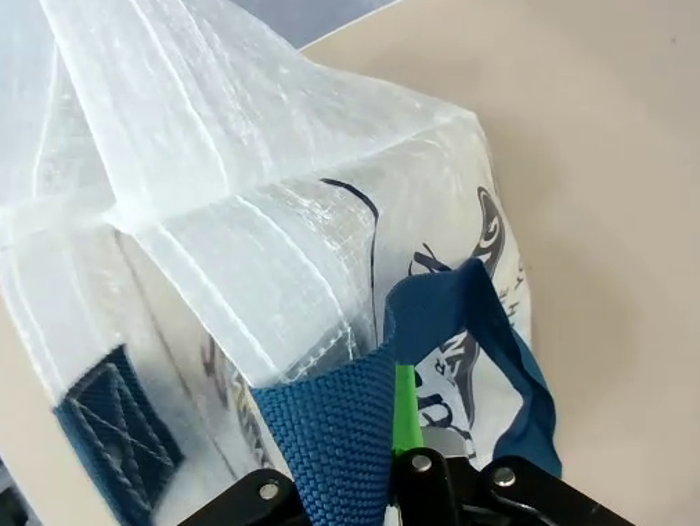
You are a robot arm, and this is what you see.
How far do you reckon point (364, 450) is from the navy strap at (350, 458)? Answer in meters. 0.003 metres
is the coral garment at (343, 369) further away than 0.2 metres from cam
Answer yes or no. This photo doesn't show any coral garment.
